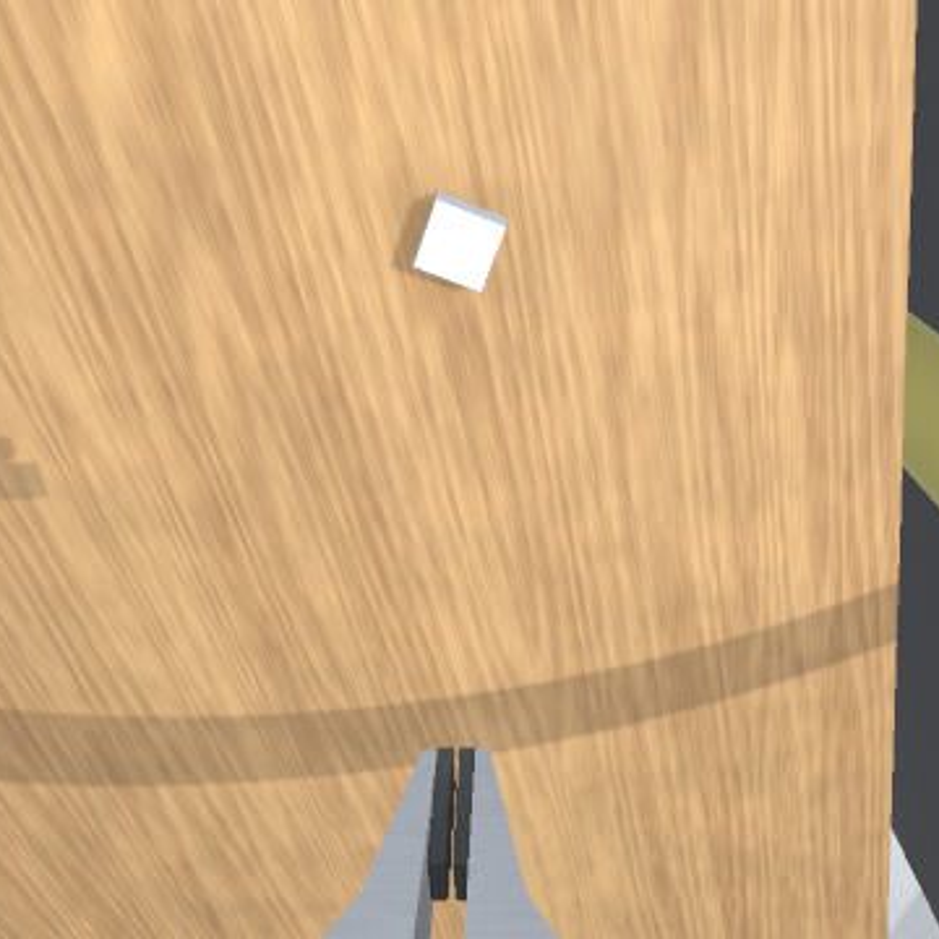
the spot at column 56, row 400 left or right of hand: left
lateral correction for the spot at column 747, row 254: right
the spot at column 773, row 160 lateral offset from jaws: right: 132 mm
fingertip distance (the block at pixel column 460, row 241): 297 mm
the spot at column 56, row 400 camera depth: 442 mm
